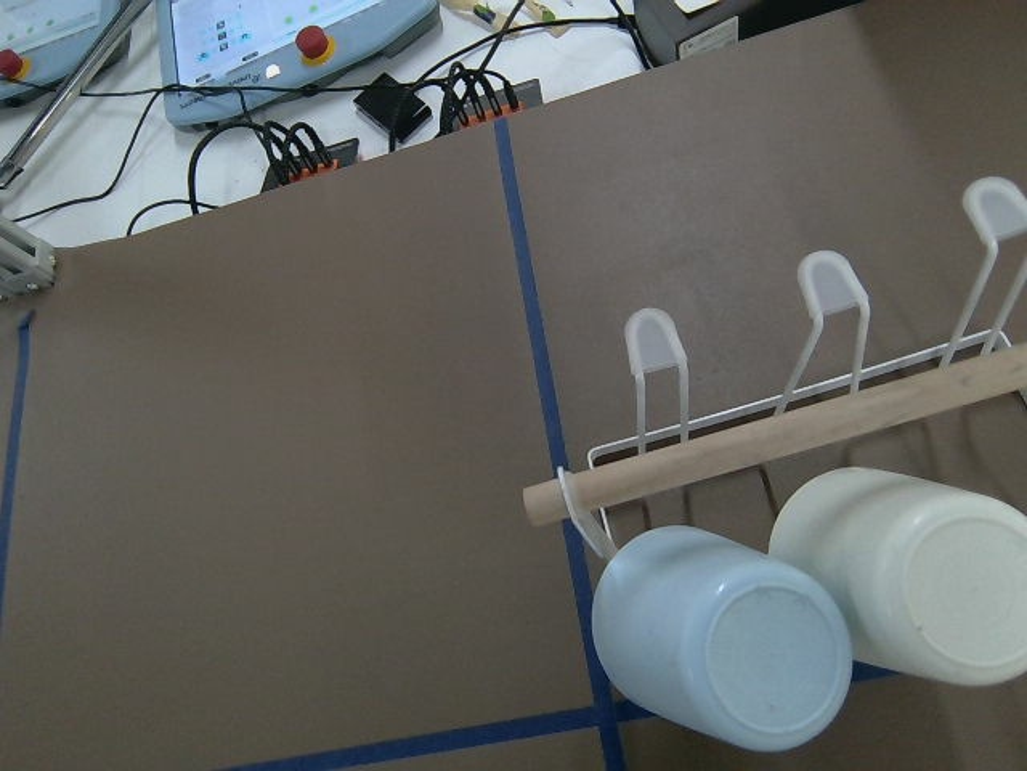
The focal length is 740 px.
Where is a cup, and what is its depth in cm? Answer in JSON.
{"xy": [714, 635], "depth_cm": 22.9}
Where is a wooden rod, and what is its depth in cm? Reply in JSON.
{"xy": [896, 402], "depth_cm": 23.3}
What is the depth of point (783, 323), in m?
0.431
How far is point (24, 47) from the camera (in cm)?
85.0
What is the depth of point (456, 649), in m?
0.413
